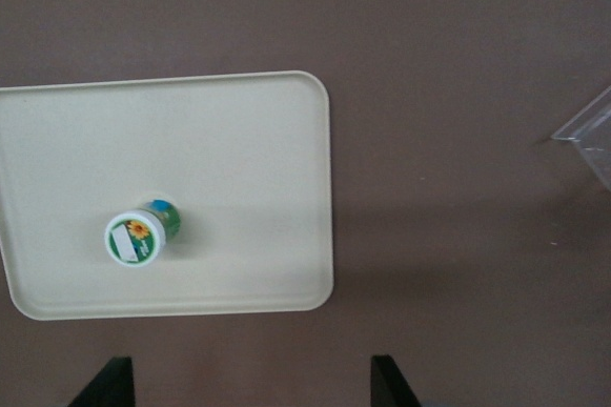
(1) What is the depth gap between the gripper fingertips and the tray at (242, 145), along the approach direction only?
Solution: 29.5 centimetres
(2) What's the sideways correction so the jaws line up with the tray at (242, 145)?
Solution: 3.2 centimetres to the left
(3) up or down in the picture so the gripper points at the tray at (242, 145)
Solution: up
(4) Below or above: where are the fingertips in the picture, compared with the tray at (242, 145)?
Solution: below
